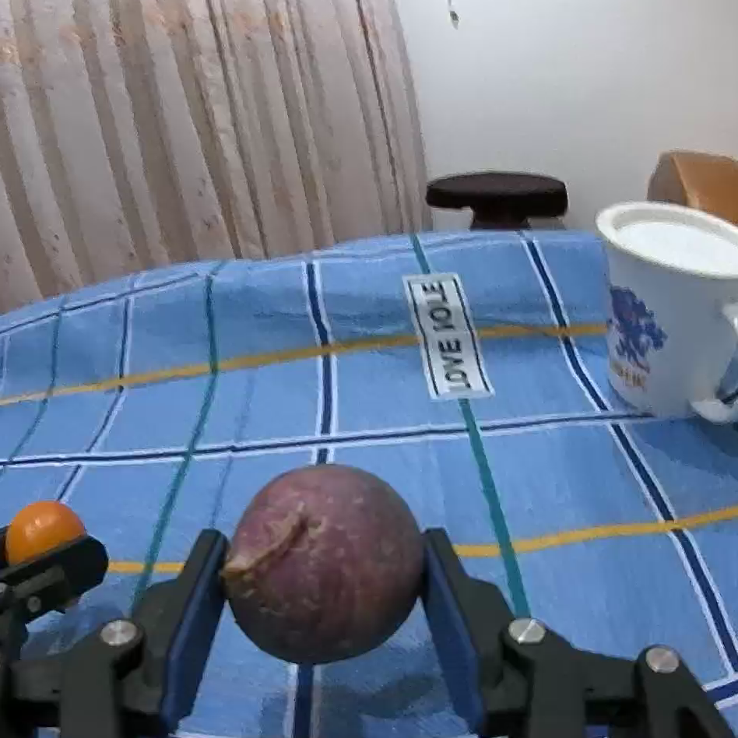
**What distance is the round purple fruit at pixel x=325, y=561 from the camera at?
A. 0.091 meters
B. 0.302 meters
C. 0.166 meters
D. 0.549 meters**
A.

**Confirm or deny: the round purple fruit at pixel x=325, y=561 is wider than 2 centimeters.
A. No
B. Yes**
B.

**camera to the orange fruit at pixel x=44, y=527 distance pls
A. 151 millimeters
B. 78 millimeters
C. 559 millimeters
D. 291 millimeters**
A.

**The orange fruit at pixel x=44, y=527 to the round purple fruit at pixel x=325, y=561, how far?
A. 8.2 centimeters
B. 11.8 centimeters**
B.

